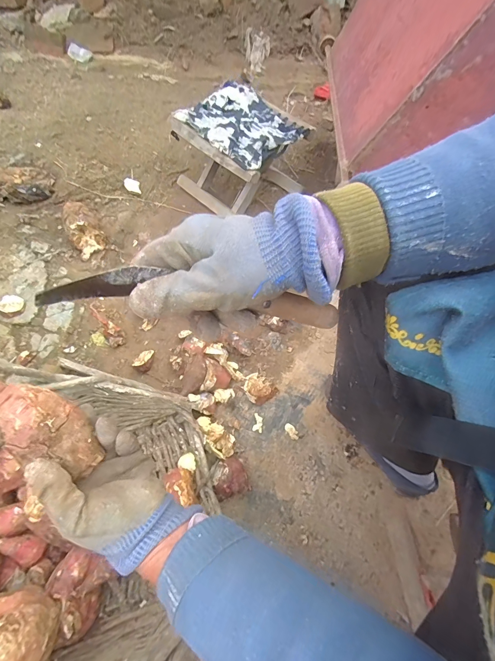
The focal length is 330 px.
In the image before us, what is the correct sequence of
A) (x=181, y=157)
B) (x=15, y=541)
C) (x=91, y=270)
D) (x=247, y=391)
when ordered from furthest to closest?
(x=181, y=157), (x=91, y=270), (x=247, y=391), (x=15, y=541)

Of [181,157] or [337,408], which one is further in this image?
[181,157]

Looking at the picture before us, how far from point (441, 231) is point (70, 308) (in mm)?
746

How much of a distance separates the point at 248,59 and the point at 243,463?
1.699 m

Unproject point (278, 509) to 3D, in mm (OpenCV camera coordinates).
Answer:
(55, 313, 569)

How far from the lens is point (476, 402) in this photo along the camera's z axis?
0.247 m

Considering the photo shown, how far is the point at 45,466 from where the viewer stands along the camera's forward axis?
26.7 centimetres

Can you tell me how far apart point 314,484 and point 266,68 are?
67.08 inches

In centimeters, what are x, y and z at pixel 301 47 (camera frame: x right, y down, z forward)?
(23.6, -122.9, 141.6)

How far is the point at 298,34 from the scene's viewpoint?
1.408 metres

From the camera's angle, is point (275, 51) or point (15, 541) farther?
point (275, 51)

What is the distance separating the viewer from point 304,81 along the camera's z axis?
4.718 ft

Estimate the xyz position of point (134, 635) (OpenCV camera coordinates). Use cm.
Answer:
(-15.1, 40.7, 43.6)

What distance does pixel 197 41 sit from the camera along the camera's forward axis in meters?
1.457

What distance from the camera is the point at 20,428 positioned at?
0.890ft

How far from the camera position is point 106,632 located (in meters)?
0.460

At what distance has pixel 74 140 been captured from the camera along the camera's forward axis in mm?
934

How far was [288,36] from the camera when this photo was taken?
4.671ft

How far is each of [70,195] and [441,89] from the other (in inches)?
33.49

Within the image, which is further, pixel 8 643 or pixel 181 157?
pixel 181 157

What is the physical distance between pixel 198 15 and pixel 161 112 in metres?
0.794

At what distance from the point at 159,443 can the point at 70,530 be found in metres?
0.311

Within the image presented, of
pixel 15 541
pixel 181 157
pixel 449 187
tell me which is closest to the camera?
pixel 449 187
